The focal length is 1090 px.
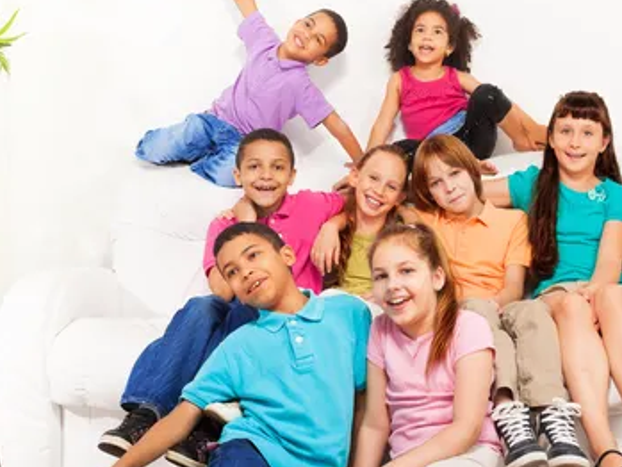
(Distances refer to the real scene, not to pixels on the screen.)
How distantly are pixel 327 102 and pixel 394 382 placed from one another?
1.32 m

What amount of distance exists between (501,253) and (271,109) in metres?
0.96

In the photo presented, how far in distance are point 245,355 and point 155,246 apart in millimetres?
1025

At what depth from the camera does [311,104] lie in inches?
129

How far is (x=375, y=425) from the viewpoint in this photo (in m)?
2.18

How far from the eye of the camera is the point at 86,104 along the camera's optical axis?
3.55 meters

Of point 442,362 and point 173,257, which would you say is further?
point 173,257

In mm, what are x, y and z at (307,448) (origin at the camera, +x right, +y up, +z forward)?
(-7, -412, 2083)

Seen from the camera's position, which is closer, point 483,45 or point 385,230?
point 385,230

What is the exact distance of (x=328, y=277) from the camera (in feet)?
9.07

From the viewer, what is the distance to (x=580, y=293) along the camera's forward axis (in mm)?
2446

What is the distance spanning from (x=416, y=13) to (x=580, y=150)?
0.81 m

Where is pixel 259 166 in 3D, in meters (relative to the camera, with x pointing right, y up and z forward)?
(-0.13, 0.17, 2.76)

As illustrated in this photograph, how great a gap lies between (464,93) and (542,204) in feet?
2.18

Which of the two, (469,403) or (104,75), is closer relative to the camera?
(469,403)

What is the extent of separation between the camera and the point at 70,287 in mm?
2640

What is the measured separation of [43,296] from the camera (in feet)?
8.40

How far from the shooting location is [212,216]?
3114mm

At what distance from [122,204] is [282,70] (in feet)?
2.02

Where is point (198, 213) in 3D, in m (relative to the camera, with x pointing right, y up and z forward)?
(-0.32, 0.06, 3.11)

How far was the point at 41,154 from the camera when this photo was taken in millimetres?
3555
